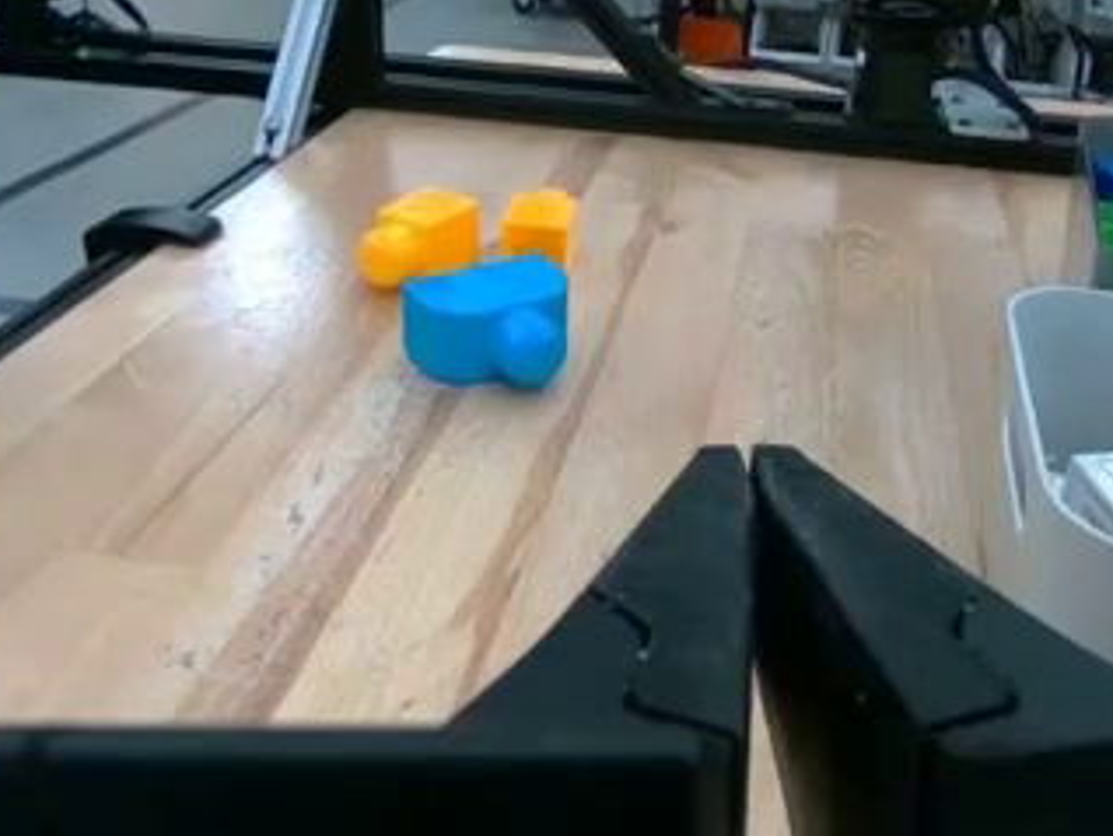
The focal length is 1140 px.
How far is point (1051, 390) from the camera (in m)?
0.358
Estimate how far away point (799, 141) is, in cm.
73.6
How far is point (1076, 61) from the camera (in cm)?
229.7
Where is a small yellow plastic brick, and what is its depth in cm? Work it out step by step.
Pixel: (425, 239)
Edges: (360, 252), (478, 218)
Size in the image = √((478 − 360)² + (252 − 218)²) = 123 px
True size ≈ 5.8 cm
Depth = focal length × true size ÷ size in the image = 1140 × 5.8 ÷ 123 = 53.8 cm
